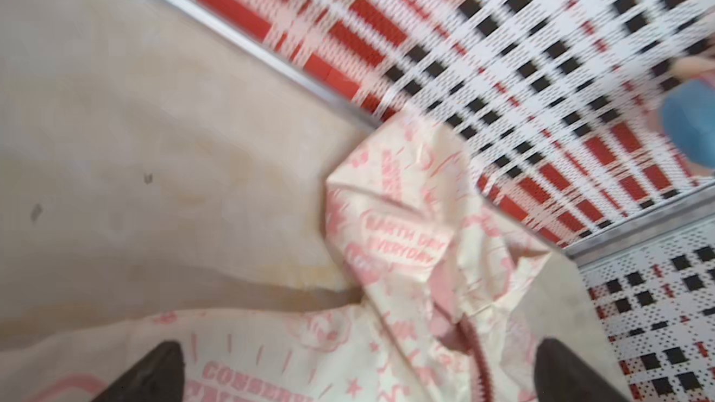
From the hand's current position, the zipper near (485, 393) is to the right.
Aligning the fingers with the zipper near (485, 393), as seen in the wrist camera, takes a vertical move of 16.9 cm down.
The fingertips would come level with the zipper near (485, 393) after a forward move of 9.5 cm.
